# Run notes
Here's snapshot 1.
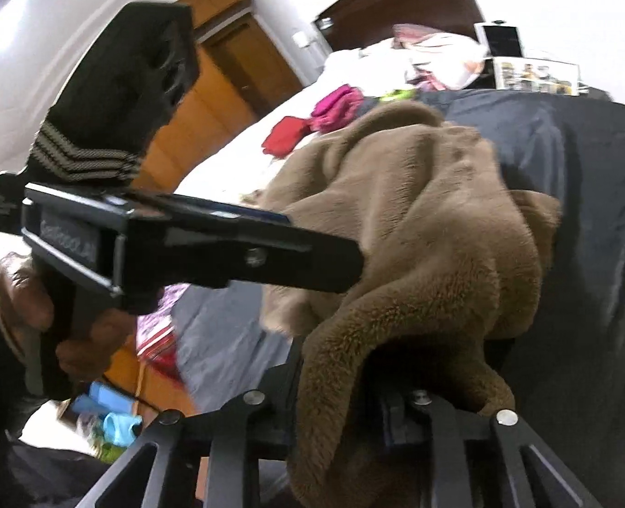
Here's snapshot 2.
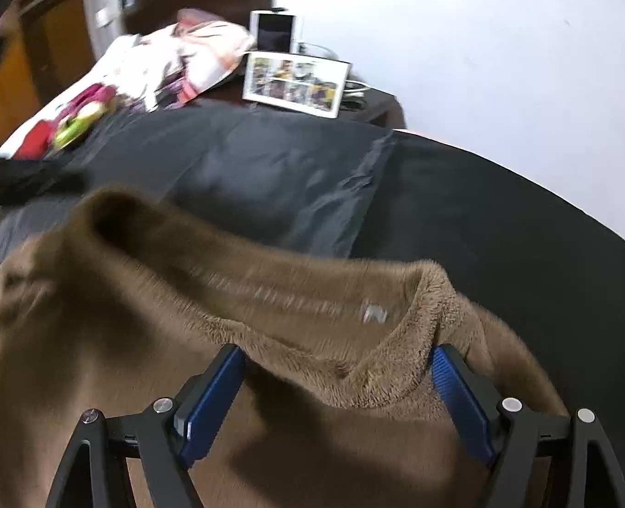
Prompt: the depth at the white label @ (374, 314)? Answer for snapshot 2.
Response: 12.8 cm.

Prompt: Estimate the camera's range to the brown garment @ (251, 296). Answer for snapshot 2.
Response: 14.3 cm.

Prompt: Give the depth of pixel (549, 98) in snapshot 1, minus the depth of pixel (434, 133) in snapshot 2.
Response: -43.7 cm.

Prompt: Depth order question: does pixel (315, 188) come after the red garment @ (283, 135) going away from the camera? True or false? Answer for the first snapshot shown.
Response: False.

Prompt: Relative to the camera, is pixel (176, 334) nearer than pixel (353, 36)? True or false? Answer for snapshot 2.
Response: True.

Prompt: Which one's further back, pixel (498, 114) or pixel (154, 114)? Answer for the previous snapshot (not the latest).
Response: Pixel (498, 114).

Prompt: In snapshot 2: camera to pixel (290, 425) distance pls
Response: 10.6 cm.

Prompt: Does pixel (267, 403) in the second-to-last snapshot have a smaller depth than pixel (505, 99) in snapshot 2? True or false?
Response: True.

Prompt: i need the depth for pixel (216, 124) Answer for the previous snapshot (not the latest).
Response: 305.3 cm.

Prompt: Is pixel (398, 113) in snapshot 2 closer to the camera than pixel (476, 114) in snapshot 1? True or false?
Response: False.

